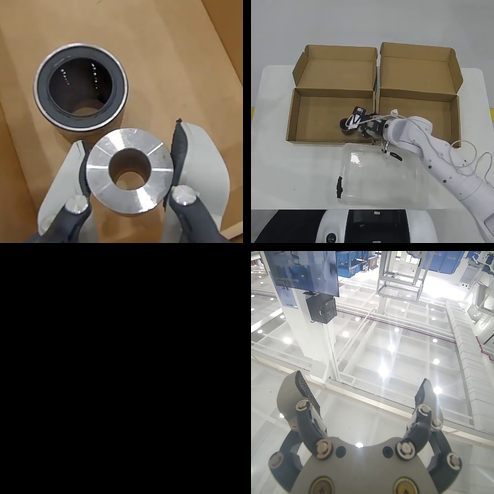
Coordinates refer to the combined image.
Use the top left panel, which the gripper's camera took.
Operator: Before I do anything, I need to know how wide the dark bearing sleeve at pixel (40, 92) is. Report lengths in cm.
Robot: approximately 5.0 cm
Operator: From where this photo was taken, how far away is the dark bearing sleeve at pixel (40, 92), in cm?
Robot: approximately 12.8 cm
